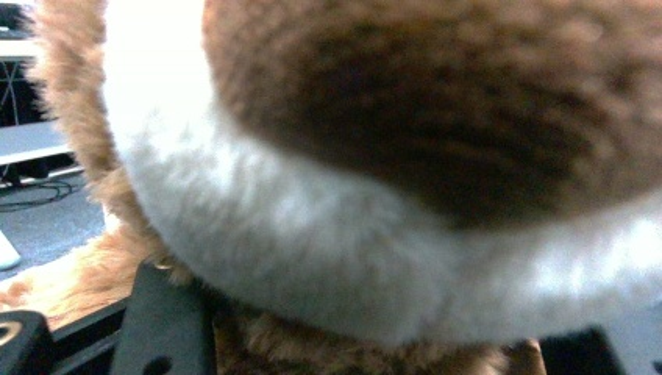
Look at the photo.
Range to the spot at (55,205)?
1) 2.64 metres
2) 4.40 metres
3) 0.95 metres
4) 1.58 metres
4
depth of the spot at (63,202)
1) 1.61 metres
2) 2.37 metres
1
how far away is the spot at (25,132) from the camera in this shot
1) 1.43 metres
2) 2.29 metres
1
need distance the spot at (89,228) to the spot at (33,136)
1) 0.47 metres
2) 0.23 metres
1
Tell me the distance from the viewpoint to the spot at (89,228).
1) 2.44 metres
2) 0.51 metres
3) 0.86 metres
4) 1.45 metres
4
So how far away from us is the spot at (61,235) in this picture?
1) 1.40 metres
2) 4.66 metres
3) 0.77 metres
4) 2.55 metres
1
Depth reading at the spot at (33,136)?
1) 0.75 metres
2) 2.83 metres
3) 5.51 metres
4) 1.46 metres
4
